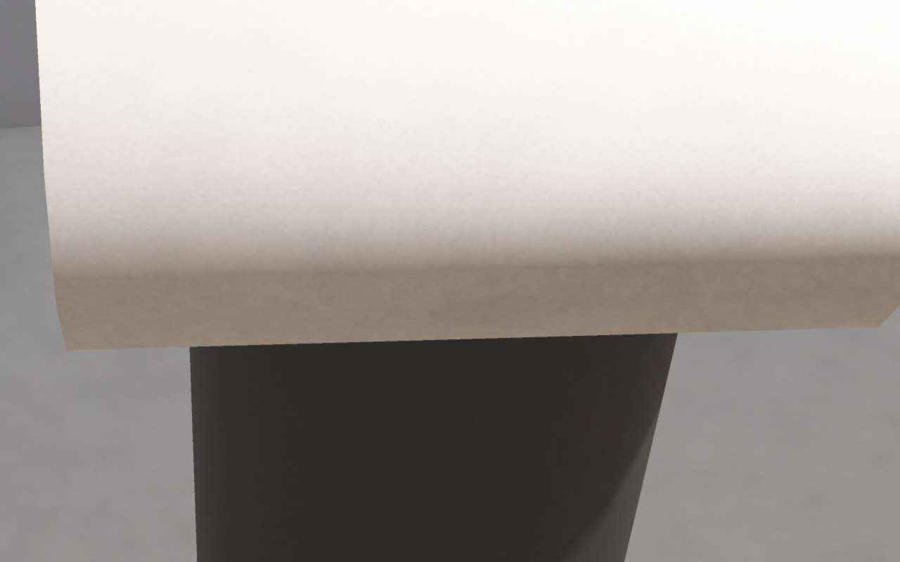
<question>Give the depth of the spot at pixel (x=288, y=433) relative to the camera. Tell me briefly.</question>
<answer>The spot at pixel (x=288, y=433) sits 38.8cm from the camera.</answer>
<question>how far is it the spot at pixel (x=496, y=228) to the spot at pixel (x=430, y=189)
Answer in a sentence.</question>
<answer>The direct distance between the spot at pixel (x=496, y=228) and the spot at pixel (x=430, y=189) works out to 1.1cm.</answer>
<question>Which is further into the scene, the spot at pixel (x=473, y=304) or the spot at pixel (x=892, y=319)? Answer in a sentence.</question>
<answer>Looking at the spot at pixel (x=473, y=304) and the spot at pixel (x=892, y=319), the one further back is the spot at pixel (x=892, y=319).</answer>
